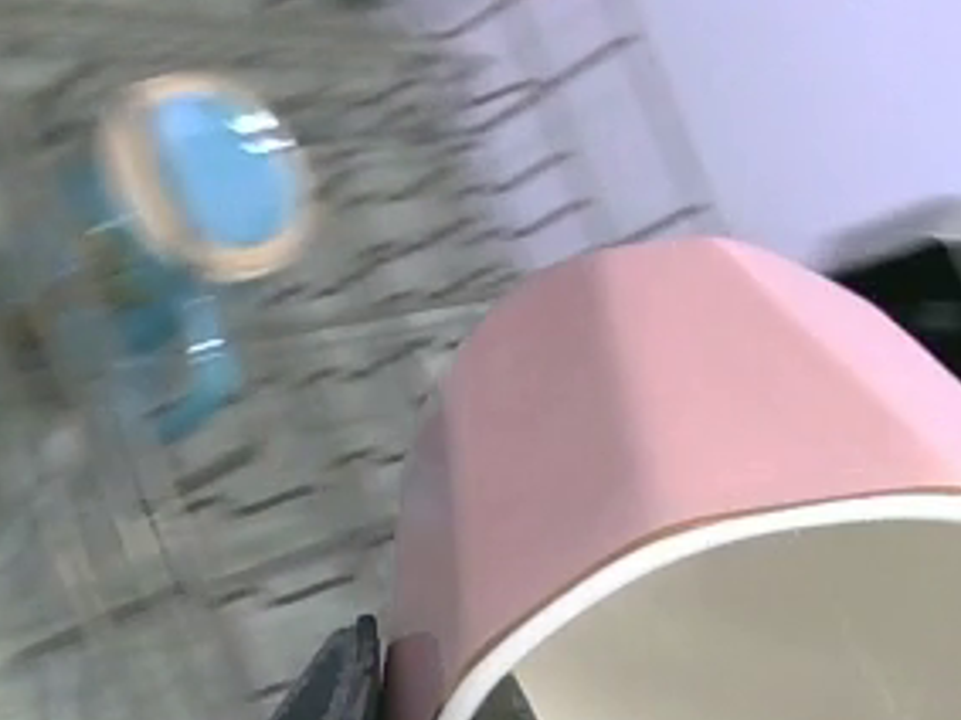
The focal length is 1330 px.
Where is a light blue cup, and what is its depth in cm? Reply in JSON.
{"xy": [188, 191], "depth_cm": 48.4}
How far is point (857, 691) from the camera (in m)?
0.177
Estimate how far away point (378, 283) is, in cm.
78.7
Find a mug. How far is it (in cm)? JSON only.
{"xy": [799, 602], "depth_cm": 18.1}
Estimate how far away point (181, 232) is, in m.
0.479
